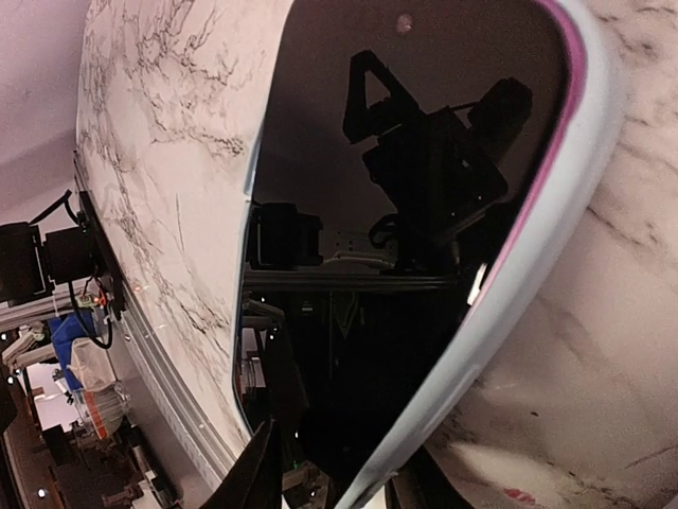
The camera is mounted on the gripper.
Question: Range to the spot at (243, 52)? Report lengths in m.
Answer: I'd say 0.109 meters.

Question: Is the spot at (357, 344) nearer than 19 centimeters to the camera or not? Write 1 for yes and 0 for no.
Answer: 1

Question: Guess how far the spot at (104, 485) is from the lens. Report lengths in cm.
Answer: Maybe 229.2 centimeters.

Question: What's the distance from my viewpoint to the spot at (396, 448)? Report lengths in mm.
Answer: Around 76 millimeters.

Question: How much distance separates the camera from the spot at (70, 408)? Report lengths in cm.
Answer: It's about 281.1 centimeters away.

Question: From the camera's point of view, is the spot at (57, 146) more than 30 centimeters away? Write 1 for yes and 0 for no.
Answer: 1

